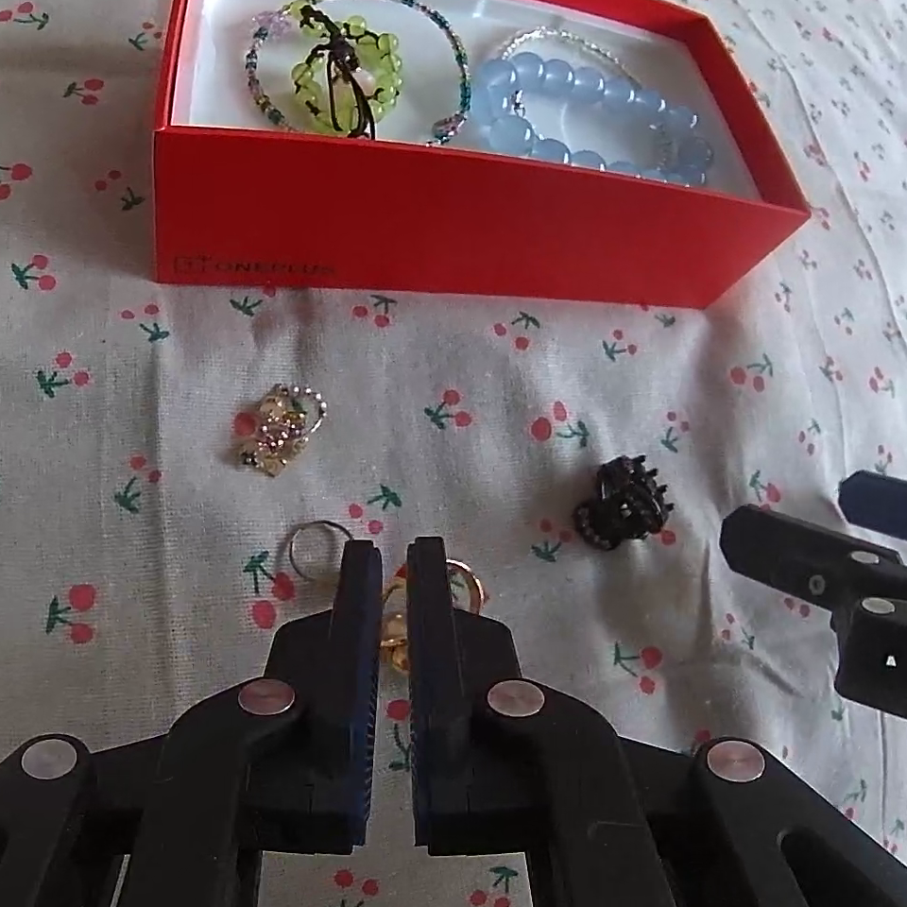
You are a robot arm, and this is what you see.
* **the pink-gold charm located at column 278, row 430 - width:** 0.6 in
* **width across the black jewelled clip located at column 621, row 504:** 1.0 in
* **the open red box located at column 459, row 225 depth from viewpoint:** 6.5 in
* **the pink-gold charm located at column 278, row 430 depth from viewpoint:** 6.5 in
